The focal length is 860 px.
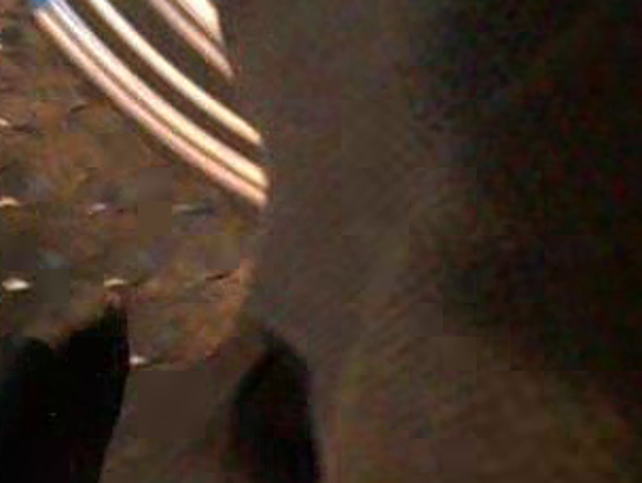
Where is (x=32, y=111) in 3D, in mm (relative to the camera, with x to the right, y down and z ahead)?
(-138, -62, 411)

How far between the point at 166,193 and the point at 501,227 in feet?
1.214

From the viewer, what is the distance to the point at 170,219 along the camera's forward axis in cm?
41.4

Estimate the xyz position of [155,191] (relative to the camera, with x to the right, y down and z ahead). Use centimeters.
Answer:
(-8.1, -2.4, 41.9)

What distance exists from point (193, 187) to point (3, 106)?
97 mm

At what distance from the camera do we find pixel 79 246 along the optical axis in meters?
0.388

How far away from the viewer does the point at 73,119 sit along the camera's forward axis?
1.375 ft

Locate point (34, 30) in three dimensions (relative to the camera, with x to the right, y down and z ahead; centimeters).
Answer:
(-14.3, -10.5, 43.1)

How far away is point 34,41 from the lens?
0.429 m

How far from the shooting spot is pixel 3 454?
0.065 m

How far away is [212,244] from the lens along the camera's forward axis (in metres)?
0.413

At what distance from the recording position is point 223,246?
41.4 centimetres

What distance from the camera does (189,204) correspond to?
42.2 centimetres

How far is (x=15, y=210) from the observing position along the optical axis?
38.0cm

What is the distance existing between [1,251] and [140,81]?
115mm
